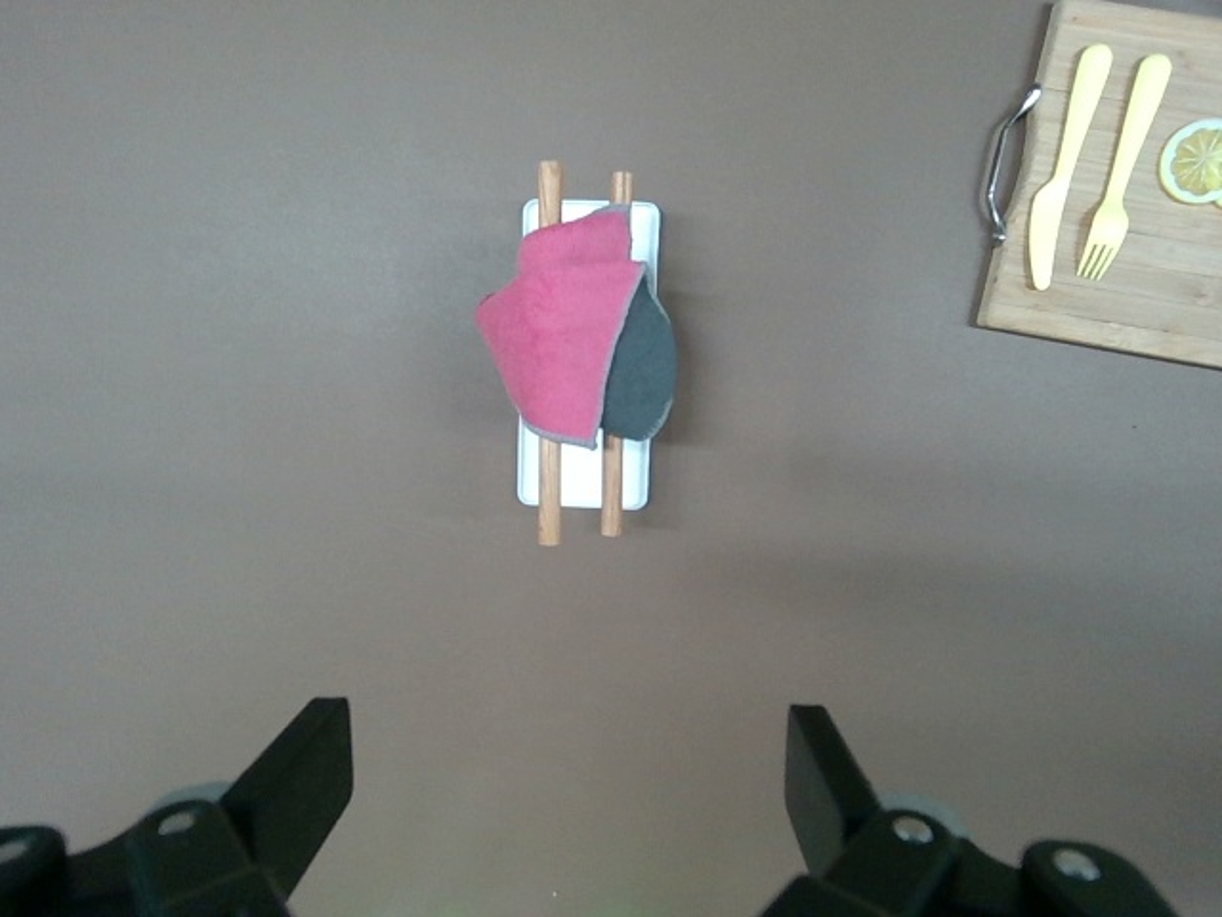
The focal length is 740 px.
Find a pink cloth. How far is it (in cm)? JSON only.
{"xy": [554, 325], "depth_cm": 45.9}
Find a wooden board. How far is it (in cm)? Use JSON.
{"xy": [1156, 306], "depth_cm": 56.5}
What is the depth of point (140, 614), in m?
0.638
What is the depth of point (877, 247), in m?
0.576
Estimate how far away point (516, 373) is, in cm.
47.4
